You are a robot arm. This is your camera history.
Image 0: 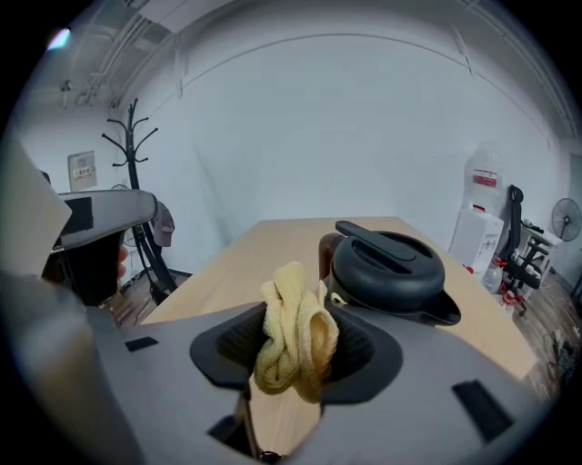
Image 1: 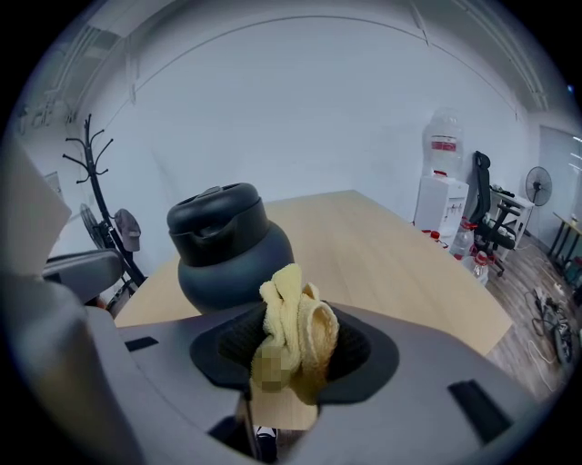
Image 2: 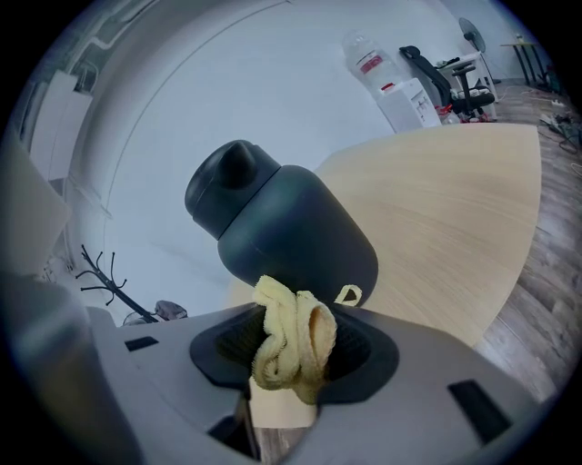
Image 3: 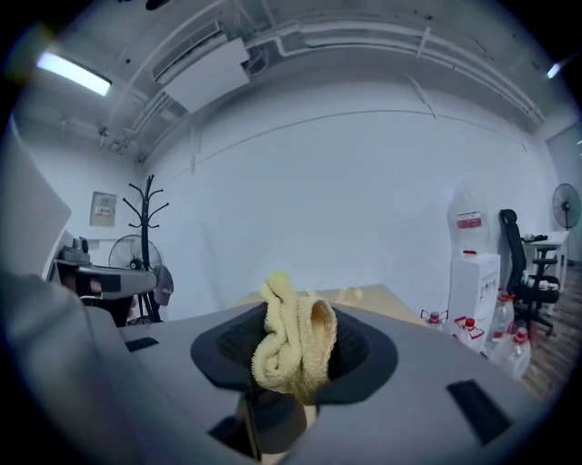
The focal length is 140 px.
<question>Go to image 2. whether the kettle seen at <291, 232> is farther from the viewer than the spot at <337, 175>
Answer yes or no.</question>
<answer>No.</answer>
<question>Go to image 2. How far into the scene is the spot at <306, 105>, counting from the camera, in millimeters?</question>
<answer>753 mm.</answer>
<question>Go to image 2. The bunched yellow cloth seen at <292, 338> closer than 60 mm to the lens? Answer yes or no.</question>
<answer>No.</answer>
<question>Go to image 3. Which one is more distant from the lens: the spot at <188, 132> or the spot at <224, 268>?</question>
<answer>The spot at <188, 132>.</answer>
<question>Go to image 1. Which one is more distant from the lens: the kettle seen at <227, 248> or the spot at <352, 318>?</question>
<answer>The kettle seen at <227, 248>.</answer>
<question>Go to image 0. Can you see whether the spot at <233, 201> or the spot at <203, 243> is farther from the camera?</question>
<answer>The spot at <203, 243>.</answer>
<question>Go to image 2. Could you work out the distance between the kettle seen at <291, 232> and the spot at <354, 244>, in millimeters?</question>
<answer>69 mm.</answer>
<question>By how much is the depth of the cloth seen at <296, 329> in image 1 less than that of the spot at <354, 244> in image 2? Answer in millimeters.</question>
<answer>47 mm.</answer>
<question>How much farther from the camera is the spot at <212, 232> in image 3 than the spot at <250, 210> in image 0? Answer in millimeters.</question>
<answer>179 mm.</answer>
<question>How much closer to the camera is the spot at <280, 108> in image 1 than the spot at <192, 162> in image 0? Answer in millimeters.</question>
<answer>307 mm.</answer>
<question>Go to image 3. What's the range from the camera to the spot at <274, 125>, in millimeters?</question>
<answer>1153 mm.</answer>
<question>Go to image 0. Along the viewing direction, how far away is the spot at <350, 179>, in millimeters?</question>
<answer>845 mm.</answer>
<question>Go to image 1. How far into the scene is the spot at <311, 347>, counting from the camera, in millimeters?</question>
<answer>74 mm.</answer>
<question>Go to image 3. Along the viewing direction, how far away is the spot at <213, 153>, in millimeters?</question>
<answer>1346 mm.</answer>
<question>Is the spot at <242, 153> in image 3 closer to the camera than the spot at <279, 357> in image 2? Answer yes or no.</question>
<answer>No.</answer>
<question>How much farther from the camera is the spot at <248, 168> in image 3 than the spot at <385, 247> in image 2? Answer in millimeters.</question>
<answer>1010 mm.</answer>
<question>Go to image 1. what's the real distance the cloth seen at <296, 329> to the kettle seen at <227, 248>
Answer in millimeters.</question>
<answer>80 mm.</answer>
